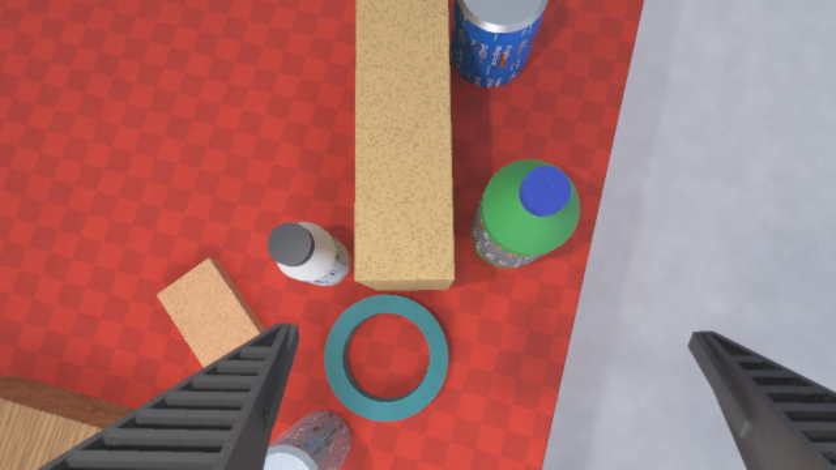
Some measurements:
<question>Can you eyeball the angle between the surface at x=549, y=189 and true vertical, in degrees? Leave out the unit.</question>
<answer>90</answer>
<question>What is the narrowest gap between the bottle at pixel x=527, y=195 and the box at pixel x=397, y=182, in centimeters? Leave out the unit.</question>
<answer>2.3</answer>
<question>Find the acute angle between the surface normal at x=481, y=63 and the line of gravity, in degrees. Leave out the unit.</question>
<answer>90</answer>
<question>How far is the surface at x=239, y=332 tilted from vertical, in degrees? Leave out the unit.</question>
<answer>90</answer>
